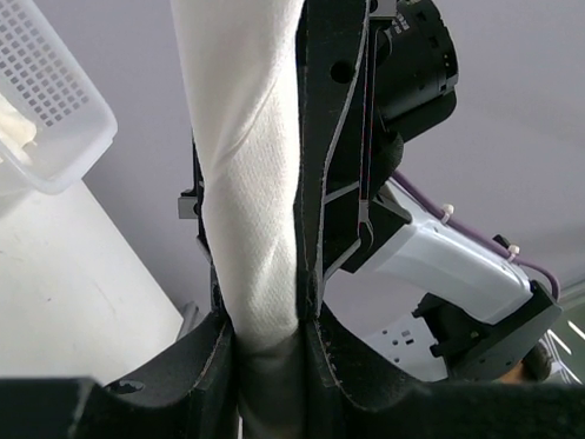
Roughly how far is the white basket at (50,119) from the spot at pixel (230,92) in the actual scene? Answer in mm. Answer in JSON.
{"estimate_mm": 602}
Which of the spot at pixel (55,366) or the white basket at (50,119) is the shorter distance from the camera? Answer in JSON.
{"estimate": "spot at pixel (55,366)"}
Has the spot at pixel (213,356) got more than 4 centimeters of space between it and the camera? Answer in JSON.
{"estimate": true}
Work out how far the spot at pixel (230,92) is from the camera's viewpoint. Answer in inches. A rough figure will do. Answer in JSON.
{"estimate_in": 4}
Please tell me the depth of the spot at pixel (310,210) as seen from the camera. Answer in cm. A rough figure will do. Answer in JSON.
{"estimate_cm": 13}
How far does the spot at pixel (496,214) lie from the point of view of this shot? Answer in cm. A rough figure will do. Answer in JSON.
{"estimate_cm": 76}
